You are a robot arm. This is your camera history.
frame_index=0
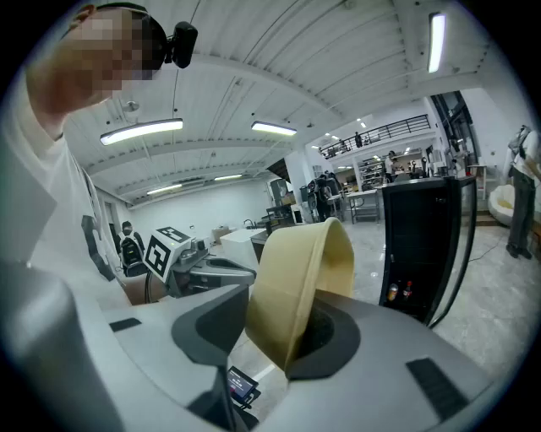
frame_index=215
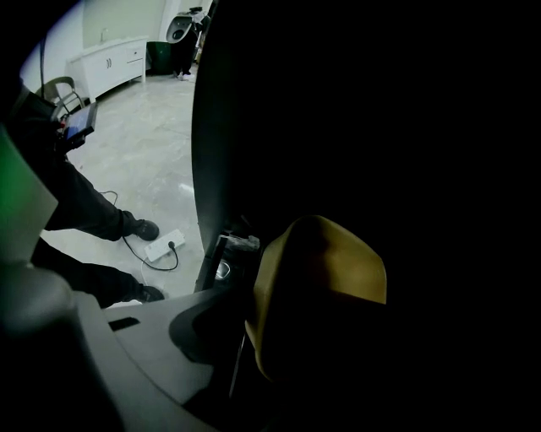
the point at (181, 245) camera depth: 26 inches
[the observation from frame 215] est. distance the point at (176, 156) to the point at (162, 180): 9 inches
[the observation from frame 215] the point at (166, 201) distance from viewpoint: 27 inches
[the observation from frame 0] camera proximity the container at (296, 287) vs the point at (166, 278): the container at (296, 287)
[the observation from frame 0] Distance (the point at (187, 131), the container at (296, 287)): 113 inches
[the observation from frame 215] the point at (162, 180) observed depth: 28 inches
